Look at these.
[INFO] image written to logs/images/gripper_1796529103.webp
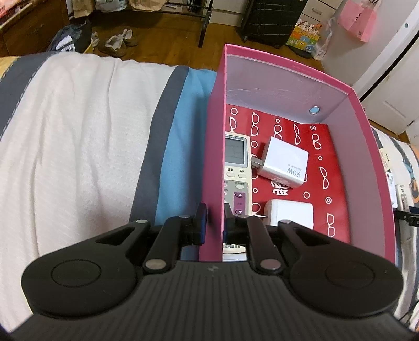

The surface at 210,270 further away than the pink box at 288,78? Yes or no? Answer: No
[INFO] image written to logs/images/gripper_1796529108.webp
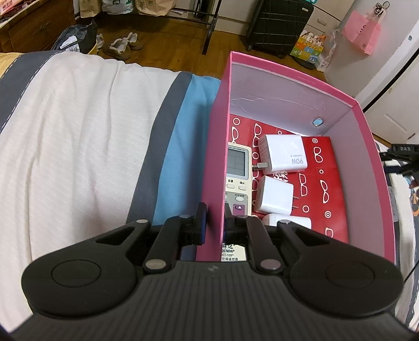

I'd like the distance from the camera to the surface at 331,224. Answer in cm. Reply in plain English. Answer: The image puts the surface at 331,224 at a depth of 22.3 cm.
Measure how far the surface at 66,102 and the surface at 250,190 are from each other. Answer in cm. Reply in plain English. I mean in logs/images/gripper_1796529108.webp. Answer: A straight line from the surface at 66,102 to the surface at 250,190 would be 30.2 cm long.
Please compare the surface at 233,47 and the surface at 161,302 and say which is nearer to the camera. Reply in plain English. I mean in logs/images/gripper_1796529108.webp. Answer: In the comparison between the surface at 233,47 and the surface at 161,302, the closer to the camera is the surface at 161,302.
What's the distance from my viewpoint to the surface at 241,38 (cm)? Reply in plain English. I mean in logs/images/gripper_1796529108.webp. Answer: The surface at 241,38 sits 129.2 cm from the camera.
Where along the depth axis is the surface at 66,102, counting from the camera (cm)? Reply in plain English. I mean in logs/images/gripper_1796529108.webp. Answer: The range from the camera to the surface at 66,102 is 23.8 cm.
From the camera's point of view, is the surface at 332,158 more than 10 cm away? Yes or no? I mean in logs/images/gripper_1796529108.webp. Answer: Yes
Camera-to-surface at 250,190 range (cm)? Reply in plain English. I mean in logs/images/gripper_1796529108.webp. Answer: The distance from the camera to the surface at 250,190 comes out to 21.6 cm.
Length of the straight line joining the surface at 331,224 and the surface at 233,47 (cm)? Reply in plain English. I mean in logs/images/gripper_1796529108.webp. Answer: The estimated distance from the surface at 233,47 to the surface at 331,224 is 131.0 cm.
